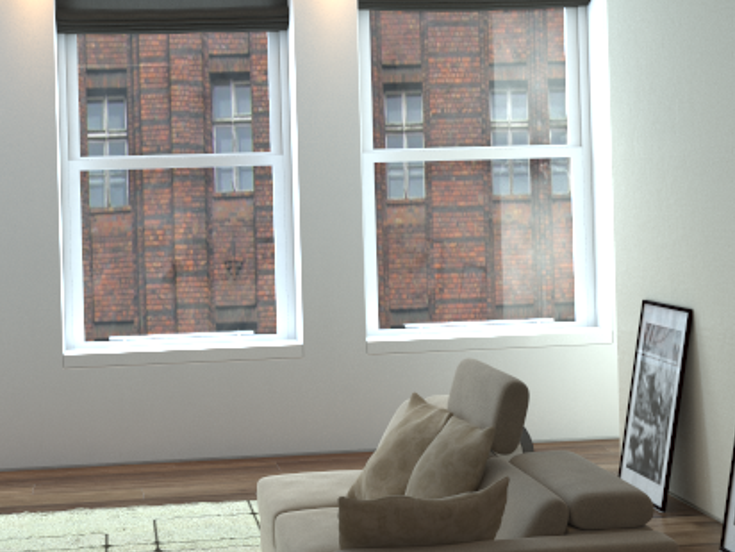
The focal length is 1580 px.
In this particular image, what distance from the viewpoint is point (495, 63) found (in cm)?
1020

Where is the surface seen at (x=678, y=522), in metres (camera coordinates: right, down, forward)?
(1.48, 1.16, 7.62)

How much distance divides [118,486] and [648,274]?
10.3 feet

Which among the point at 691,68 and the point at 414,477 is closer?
the point at 414,477

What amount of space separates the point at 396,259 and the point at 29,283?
232cm

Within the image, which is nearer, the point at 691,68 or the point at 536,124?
the point at 691,68

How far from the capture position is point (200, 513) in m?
8.01

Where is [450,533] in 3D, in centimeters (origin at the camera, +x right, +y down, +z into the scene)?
(24, 74, 465)

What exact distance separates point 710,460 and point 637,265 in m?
1.33

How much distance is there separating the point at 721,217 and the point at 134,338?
13.1 ft

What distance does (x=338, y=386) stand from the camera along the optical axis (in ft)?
32.1

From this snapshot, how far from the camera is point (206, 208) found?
992 cm

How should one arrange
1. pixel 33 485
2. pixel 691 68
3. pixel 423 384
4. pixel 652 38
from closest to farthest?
1. pixel 691 68
2. pixel 652 38
3. pixel 33 485
4. pixel 423 384

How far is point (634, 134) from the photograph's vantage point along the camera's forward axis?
8.56m

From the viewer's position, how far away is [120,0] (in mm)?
9717

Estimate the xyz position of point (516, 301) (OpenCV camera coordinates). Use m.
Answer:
(0.96, 0.16, 10.27)

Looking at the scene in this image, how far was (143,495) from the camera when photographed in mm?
8617

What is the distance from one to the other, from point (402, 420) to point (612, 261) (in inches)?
159

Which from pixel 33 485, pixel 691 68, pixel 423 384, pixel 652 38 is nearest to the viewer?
pixel 691 68

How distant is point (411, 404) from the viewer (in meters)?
6.42

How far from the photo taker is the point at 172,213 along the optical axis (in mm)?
9886

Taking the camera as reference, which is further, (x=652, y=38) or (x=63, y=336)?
(x=63, y=336)

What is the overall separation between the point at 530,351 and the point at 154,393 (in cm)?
235
